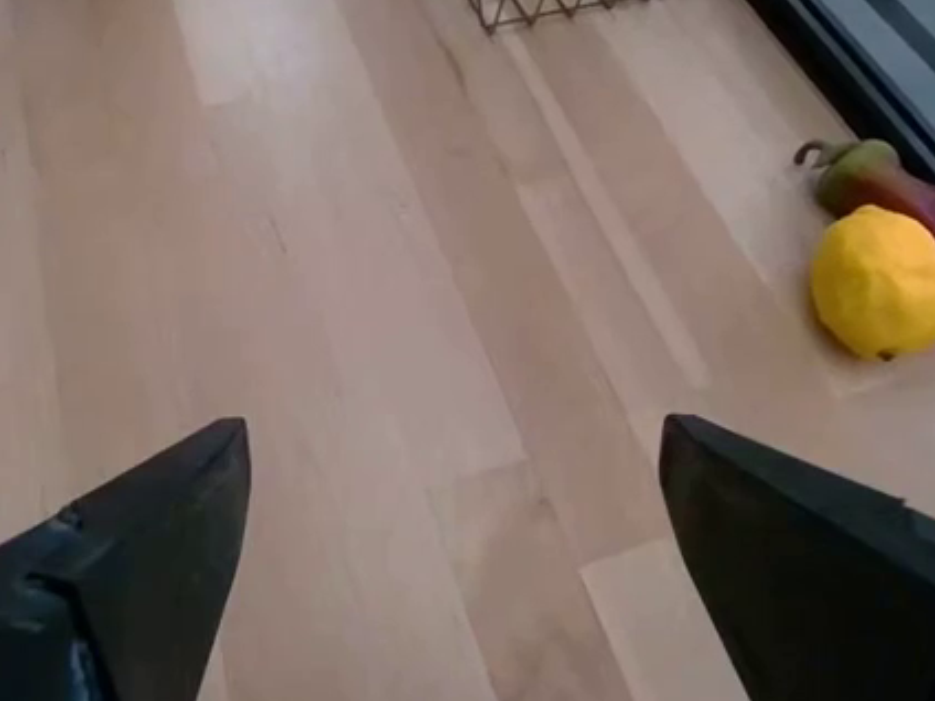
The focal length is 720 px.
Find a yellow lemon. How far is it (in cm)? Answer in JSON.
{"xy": [883, 283], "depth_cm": 29.5}
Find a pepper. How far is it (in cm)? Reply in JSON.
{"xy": [863, 179], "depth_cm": 33.9}
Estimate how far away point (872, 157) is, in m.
0.339
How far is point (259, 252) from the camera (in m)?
0.347
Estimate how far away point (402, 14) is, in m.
0.424
